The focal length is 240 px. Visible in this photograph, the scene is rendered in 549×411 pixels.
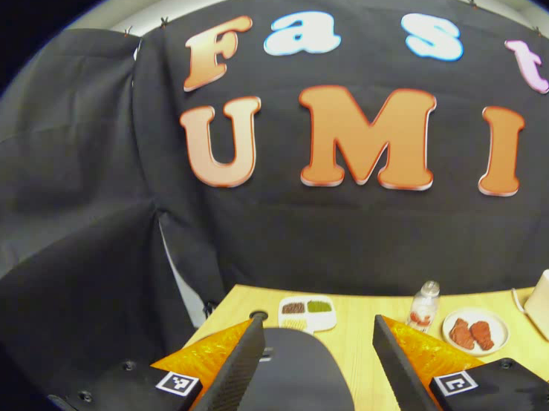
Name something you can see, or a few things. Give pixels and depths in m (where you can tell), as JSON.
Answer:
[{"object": "rice cooker", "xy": [293, 392]}, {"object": "wooden counter", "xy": [359, 370], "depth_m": 0.369}]

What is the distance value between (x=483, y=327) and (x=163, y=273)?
4.001 feet

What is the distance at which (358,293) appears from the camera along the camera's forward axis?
27.42 inches

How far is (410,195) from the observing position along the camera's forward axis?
541 mm

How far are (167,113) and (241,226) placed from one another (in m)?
0.586

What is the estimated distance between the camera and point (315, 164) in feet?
2.018

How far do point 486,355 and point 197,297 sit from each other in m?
1.216

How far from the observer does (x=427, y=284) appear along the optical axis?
38.7 centimetres

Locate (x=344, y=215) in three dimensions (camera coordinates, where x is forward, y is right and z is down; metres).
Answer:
(0.630, 0.191, 0.030)

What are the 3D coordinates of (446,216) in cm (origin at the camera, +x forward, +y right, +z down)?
(50.3, 44.7, 2.4)

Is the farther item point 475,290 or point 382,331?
point 475,290

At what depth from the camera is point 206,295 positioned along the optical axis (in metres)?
1.072

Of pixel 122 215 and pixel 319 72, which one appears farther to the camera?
pixel 122 215

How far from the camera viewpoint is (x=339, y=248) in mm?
669

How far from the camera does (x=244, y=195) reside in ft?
2.424

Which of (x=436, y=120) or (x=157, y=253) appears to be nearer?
(x=436, y=120)

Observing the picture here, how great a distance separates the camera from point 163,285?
96.1 cm

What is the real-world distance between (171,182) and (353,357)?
909mm
